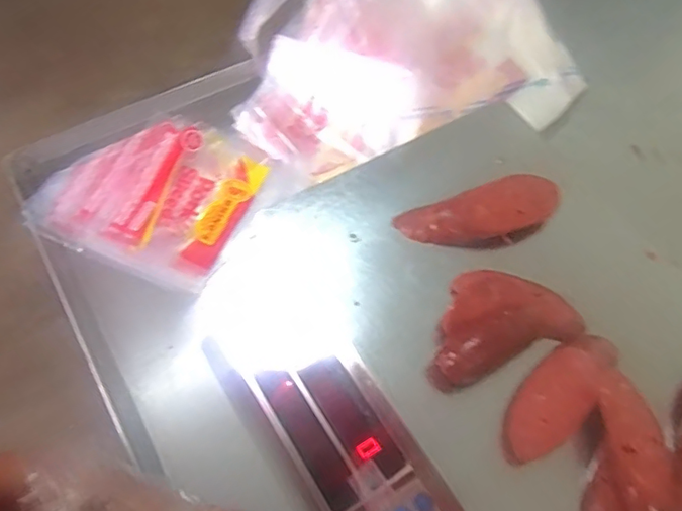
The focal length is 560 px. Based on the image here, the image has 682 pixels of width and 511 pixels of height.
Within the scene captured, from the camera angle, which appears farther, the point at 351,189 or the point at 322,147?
the point at 322,147

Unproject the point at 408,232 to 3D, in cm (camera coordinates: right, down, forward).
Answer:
(5.1, -1.7, 42.9)

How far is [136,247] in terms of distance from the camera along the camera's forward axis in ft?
1.739

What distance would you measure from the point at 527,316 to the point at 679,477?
0.421 ft

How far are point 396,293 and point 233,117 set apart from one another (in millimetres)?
307

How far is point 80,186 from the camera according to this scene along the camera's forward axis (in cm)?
54.5

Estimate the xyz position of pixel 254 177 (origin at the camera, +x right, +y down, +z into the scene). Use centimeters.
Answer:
(-8.9, -8.0, 57.2)

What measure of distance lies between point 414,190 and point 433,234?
0.045 m

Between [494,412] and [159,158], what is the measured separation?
390 mm

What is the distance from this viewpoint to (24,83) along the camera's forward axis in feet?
5.820

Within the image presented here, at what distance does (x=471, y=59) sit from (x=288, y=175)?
9.51 inches

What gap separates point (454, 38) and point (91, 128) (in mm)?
402

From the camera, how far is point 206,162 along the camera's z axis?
1.866 ft

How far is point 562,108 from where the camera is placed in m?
0.640

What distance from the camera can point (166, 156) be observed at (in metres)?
0.557

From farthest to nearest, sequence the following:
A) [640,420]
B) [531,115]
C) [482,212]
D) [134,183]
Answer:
[531,115]
[134,183]
[482,212]
[640,420]

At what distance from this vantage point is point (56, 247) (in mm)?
521

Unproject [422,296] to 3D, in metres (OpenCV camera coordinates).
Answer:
(0.060, 0.030, 0.418)

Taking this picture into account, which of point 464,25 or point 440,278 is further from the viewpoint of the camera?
point 464,25

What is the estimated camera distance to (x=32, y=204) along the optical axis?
21.16 inches

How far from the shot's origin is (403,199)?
0.446m

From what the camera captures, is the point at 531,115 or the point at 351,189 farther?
the point at 531,115

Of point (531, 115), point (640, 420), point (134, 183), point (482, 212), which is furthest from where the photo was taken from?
point (531, 115)
